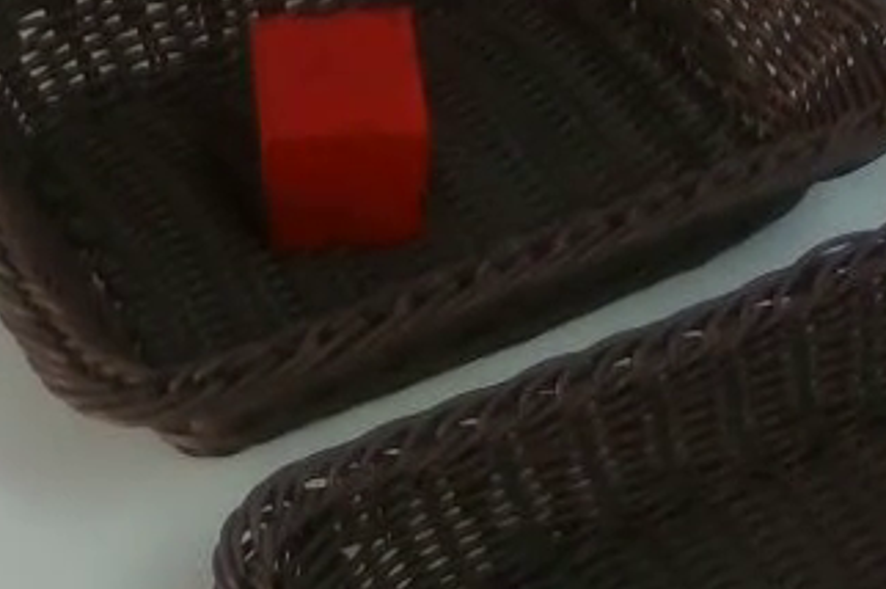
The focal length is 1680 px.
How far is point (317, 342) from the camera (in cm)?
44.8
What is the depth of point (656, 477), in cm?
48.2
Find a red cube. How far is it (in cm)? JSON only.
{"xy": [334, 75], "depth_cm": 50.0}
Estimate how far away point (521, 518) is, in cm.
47.0
